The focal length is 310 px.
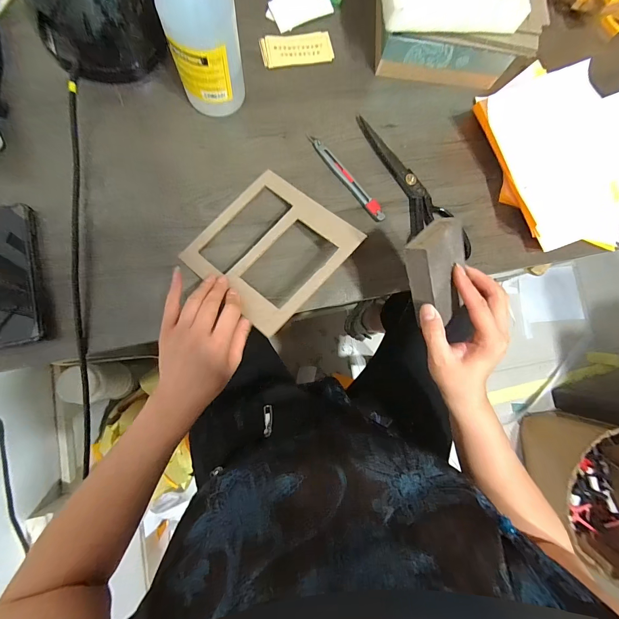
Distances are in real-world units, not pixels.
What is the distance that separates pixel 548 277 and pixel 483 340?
48.12 inches

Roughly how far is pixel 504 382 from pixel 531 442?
0.217 meters

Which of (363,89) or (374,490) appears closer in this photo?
(374,490)

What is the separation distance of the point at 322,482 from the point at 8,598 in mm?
296

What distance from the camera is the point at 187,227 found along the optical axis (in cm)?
39.5

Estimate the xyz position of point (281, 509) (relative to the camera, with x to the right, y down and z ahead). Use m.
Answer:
(-0.022, 0.156, 0.241)

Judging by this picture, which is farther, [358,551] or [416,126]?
[416,126]

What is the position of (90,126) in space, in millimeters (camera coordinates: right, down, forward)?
(-276, -230, 387)

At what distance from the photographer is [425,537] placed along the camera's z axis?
0.217 meters

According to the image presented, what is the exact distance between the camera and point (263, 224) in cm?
41.0

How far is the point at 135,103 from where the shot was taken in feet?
1.340

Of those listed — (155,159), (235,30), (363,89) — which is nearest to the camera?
(235,30)

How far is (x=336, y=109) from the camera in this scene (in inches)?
17.19

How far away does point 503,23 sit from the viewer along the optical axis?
0.385 m

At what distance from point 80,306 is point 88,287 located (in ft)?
0.083

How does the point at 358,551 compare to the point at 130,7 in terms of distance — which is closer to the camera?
the point at 358,551

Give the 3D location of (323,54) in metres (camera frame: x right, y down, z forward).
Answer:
(0.021, -0.366, 0.441)

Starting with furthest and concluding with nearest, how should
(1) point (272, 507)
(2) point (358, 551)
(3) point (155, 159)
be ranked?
(3) point (155, 159), (1) point (272, 507), (2) point (358, 551)

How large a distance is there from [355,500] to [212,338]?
0.194 metres

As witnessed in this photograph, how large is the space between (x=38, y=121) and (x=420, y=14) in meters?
0.489

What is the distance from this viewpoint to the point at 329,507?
0.800 feet

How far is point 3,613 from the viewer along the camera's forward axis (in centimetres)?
26.2

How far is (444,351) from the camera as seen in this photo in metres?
0.314
